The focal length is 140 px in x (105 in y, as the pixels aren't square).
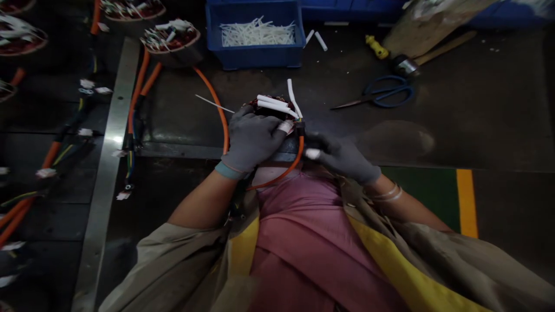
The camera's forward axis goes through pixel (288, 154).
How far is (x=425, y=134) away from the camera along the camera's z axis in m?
0.325

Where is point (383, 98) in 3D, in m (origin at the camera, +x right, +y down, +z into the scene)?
(0.224, -0.175, 0.319)

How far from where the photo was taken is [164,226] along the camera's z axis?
0.722 ft

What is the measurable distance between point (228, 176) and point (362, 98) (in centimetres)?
36.5

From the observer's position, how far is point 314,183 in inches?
15.19

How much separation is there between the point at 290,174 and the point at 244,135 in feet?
0.910

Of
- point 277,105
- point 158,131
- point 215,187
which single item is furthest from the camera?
point 158,131

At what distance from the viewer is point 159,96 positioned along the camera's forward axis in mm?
325

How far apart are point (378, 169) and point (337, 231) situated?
0.146 metres

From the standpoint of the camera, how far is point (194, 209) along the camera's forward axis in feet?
0.724

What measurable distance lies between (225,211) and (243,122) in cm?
21.2

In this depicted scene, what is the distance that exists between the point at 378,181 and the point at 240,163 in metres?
0.243

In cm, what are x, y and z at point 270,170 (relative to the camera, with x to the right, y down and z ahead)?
(-5.6, 6.7, 42.9)

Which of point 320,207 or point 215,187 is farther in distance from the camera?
point 320,207

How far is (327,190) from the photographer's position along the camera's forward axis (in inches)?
14.07

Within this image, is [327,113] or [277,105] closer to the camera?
[277,105]

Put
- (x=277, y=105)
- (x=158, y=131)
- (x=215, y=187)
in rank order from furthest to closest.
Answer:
1. (x=158, y=131)
2. (x=277, y=105)
3. (x=215, y=187)

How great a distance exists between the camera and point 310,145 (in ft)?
0.953

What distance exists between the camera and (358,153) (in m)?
0.234

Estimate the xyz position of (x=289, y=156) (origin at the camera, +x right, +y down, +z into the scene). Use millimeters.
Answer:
(3, 5, 313)

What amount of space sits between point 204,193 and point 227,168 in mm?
68

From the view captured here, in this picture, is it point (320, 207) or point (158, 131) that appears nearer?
point (320, 207)

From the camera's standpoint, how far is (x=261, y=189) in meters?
0.415
